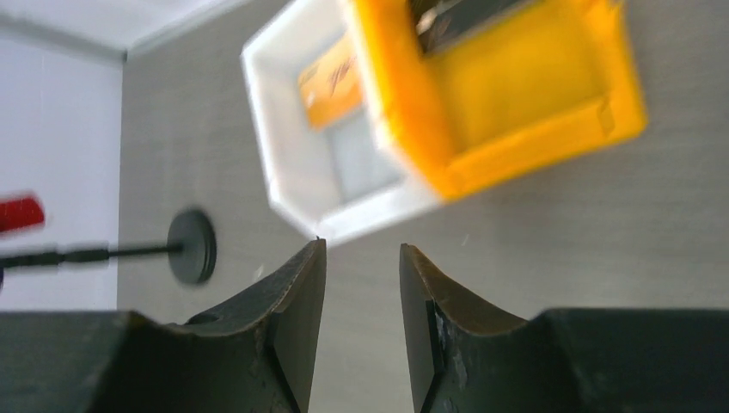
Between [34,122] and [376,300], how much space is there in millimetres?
691

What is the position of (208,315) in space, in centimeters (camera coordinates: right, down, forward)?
(-3.2, 2.2, 7.5)

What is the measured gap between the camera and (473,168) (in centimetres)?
23.5

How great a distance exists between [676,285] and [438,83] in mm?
202

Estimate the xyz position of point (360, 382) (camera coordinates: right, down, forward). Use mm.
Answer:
(-5, 160, 339)

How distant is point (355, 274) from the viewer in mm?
343

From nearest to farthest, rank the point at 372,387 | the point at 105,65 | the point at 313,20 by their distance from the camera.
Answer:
the point at 313,20, the point at 372,387, the point at 105,65

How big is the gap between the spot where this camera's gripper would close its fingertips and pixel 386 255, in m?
0.18

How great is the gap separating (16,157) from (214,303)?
18.08 inches

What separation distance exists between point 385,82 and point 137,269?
0.60m

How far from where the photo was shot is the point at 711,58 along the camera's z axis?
0.649 feet

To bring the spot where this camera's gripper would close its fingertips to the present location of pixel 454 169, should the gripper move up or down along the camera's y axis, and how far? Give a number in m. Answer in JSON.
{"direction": "up", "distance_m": 0.042}

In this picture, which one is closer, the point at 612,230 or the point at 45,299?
the point at 612,230

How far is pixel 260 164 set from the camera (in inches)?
16.91

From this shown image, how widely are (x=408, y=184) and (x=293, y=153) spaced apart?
0.380ft

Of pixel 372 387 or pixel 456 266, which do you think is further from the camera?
pixel 372 387

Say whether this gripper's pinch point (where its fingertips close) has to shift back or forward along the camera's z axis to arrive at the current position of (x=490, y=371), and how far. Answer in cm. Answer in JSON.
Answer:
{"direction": "back", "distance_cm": 10.0}

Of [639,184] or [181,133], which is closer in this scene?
[639,184]

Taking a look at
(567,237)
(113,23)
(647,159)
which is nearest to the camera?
(647,159)

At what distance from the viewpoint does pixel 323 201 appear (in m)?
0.33

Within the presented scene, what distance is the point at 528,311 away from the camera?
0.827 feet

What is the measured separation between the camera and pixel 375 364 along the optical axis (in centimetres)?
32.9

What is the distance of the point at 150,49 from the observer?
2.000 feet

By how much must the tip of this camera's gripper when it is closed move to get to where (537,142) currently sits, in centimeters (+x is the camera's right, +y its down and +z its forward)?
(10.1, -5.4, 6.3)

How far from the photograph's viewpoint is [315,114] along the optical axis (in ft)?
1.11

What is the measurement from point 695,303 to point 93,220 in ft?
2.83

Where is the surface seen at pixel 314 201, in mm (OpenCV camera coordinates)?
(-45, -5, 323)
